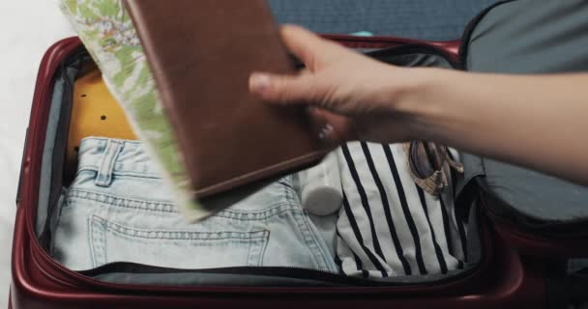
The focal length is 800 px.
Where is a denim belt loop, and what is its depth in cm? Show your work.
Position in the image: (108, 163)
Opposite edges: (101, 185), (115, 140)
Apparent size = sqrt((115 - 101)^2 + (185 - 140)^2) = 47 px
True size ≈ 4.6 cm
Distance = focal length * true size / apparent size = 800 * 4.6 / 47 = 78.3 cm
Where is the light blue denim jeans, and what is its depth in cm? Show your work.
Position in the image: (161, 233)
Opposite edges: (61, 202), (326, 246)
Apparent size = sqrt((326 - 61)^2 + (246 - 202)^2) = 269 px
True size ≈ 25.6 cm
Distance = focal length * true size / apparent size = 800 * 25.6 / 269 = 76.1 cm
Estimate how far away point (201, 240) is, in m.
0.757
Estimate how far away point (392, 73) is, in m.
0.584
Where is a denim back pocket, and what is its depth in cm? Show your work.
Position in the image: (175, 246)
Opposite edges: (90, 242), (264, 250)
Apparent size = sqrt((264 - 90)^2 + (250 - 242)^2) = 174 px
True size ≈ 16.4 cm
Distance = focal length * true size / apparent size = 800 * 16.4 / 174 = 75.4 cm
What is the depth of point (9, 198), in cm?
86.8
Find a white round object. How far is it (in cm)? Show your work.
Position in the image: (322, 187)
Opposite edges: (318, 214), (328, 154)
Apparent size = sqrt((328 - 318)^2 + (214 - 154)^2) = 61 px
True size ≈ 5.9 cm
Distance = focal length * true size / apparent size = 800 * 5.9 / 61 = 77.4 cm
